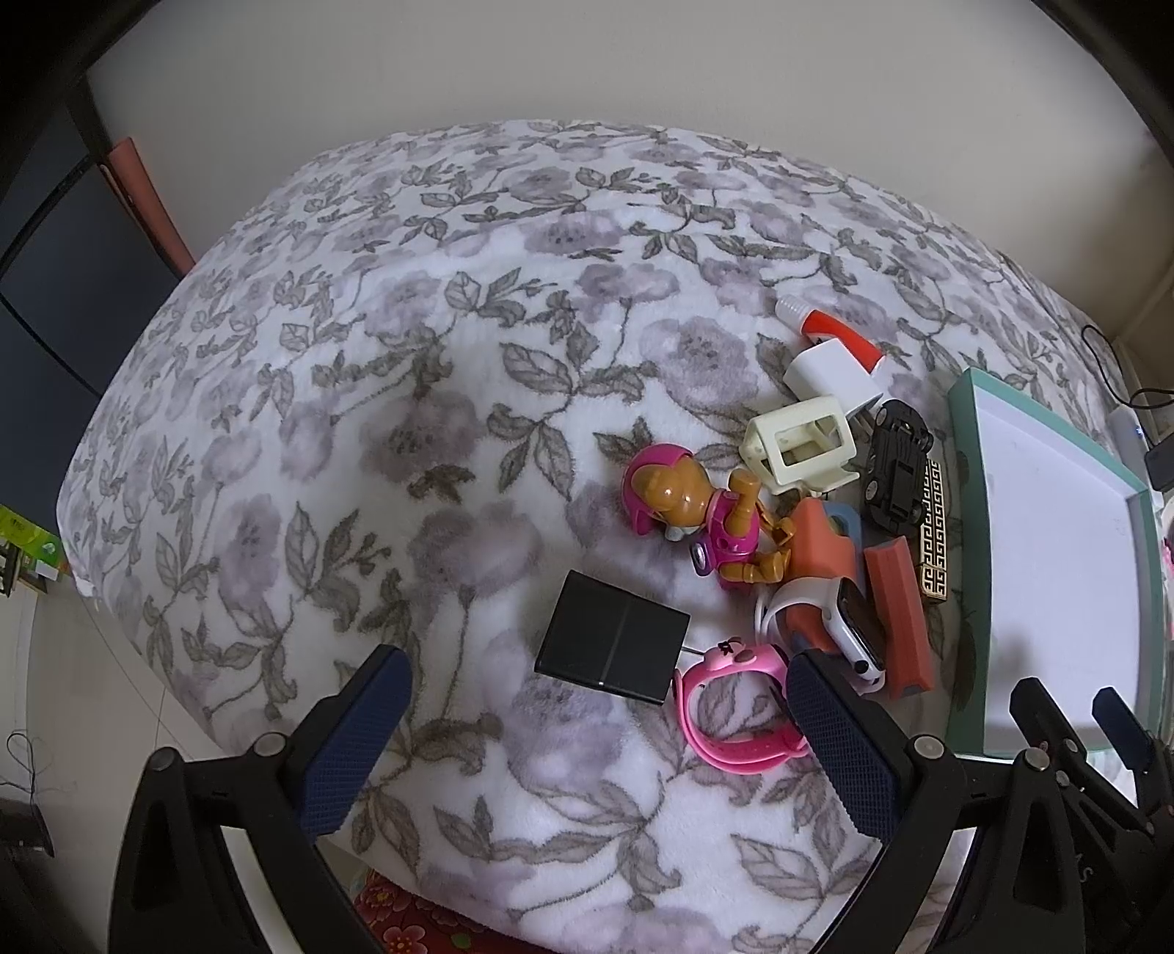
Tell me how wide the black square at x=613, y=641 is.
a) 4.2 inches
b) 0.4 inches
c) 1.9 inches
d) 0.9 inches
c

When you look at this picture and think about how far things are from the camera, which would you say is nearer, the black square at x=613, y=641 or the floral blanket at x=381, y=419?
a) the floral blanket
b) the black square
b

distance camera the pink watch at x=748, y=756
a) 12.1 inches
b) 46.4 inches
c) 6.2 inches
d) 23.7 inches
c

